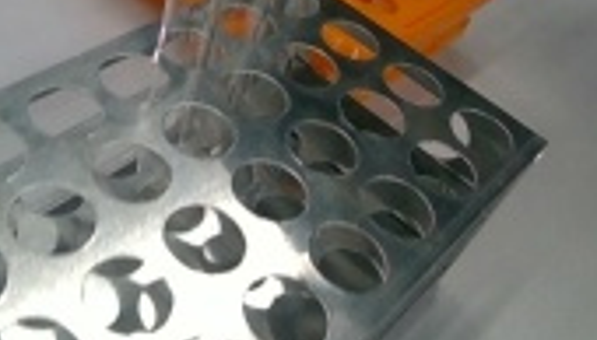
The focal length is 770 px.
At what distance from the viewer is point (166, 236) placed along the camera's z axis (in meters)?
0.17

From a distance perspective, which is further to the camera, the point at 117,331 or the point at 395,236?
the point at 395,236

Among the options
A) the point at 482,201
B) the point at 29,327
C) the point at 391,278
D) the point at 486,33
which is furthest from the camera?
the point at 486,33

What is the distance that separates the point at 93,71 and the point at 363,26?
3.64 inches

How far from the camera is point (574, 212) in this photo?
1.102 feet

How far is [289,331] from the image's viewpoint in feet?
0.53

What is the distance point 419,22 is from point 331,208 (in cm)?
14.2

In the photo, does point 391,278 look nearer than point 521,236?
Yes

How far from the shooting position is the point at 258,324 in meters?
0.16

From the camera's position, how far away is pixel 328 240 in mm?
181

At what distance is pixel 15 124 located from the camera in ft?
0.56

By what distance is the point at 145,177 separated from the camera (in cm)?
17.4

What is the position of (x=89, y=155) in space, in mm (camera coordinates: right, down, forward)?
(-49, -3, 172)

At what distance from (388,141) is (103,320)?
0.10m

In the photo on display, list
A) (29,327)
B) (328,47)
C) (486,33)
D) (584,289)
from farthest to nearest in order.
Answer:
1. (486,33)
2. (584,289)
3. (328,47)
4. (29,327)

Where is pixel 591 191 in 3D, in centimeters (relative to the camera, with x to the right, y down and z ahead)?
(12.2, 0.8, 34.9)

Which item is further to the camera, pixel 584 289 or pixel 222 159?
pixel 584 289

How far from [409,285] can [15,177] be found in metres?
0.09

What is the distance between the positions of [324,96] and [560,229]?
0.501 feet

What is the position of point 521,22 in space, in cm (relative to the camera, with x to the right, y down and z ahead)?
(11.7, -8.0, 42.9)

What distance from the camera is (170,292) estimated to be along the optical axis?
15.7 cm

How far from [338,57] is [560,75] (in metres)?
0.21

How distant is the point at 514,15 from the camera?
1.419ft
